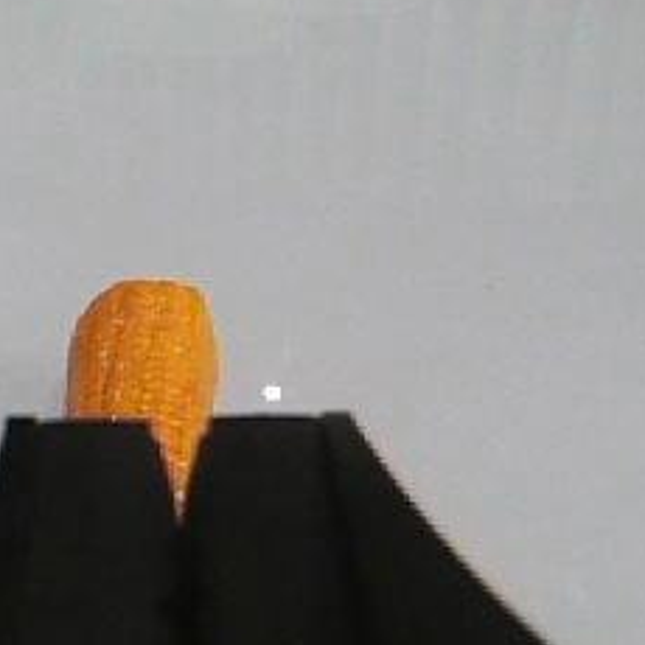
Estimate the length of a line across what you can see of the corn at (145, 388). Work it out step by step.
Physical span ≈ 4.0 cm
Opposite edges: (68, 373), (211, 402)
Apparent span = sqrt((211 - 68)^2 + (402 - 373)^2) = 146 px
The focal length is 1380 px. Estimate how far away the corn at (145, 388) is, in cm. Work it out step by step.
Depth = focal length * physical span / apparent span = 1380 * 4.0 / 146 = 37.8 cm
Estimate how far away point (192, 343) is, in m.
0.387
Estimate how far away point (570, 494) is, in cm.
39.7
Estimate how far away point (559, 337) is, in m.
0.470
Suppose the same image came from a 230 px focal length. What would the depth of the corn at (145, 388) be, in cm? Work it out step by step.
Depth = focal length * physical span / apparent span = 230 * 4.0 / 146 = 6.3 cm
